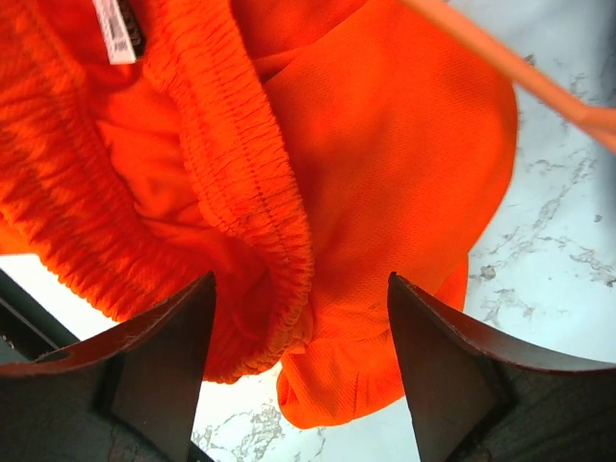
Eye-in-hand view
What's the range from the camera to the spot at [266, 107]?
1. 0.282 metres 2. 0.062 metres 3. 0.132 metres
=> 3. 0.132 metres
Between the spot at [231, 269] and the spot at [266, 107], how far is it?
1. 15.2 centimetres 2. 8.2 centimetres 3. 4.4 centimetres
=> 2. 8.2 centimetres
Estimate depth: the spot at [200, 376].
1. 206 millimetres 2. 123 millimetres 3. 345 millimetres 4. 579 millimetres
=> 2. 123 millimetres
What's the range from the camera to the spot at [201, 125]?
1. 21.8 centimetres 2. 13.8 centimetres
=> 2. 13.8 centimetres
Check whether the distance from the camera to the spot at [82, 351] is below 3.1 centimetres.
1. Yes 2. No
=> 2. No
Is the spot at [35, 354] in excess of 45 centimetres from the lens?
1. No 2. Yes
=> 1. No
